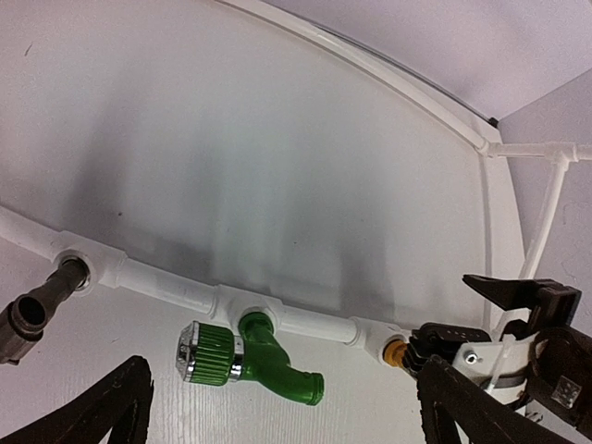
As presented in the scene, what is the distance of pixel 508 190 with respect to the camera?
1.988ft

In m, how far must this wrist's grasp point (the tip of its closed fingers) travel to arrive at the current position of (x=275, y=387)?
0.08

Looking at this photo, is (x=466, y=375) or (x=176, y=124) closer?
(x=466, y=375)

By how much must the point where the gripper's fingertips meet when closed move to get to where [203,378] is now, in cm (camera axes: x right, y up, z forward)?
(-4.8, -3.9, 6.2)

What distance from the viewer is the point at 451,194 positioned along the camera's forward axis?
1.612 feet

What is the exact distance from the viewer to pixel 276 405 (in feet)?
0.92

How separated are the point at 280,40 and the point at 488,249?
51.2cm

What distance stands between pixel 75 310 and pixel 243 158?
23.5 cm

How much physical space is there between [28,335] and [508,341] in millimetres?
286

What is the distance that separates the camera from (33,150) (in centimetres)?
24.6

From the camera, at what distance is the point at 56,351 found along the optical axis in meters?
0.21

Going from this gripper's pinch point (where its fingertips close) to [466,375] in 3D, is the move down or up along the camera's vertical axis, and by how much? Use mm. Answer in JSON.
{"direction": "down", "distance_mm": 44}

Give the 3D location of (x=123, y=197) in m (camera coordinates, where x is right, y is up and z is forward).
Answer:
(-0.160, 0.018, 0.278)

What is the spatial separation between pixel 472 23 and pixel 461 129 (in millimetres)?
217

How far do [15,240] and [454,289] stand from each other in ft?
1.82

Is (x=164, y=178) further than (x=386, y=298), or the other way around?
(x=386, y=298)

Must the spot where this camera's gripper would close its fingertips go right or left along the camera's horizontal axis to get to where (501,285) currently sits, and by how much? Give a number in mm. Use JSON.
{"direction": "right", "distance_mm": 157}

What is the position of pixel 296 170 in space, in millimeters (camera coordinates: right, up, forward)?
(10, 54, 369)

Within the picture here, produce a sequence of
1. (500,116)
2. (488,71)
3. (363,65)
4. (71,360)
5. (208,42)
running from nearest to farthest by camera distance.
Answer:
(71,360) → (208,42) → (363,65) → (488,71) → (500,116)

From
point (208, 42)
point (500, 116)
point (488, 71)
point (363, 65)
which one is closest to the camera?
point (208, 42)

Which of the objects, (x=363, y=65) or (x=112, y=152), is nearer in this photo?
(x=112, y=152)

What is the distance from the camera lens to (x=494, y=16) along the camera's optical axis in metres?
0.42

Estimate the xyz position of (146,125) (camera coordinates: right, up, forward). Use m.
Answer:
(-0.153, 0.098, 0.307)

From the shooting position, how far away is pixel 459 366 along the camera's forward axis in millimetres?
150

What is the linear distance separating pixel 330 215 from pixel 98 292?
265 mm

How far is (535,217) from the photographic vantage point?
585 mm

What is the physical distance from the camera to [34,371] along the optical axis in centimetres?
19.5
